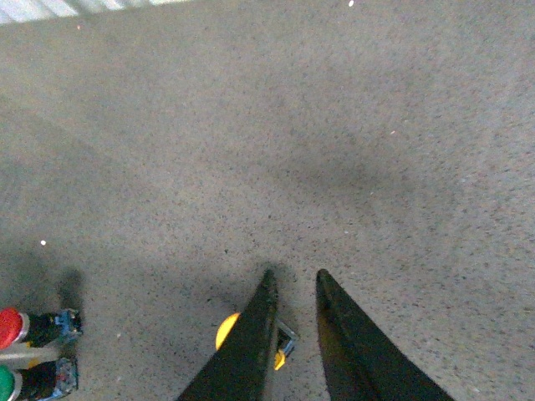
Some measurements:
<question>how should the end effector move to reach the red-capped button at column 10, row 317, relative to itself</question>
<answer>Seen from the gripper's frame, the fingertips reach the red-capped button at column 10, row 317 by moving 25.6 centimetres left, 18.3 centimetres down and 14.3 centimetres forward.</answer>
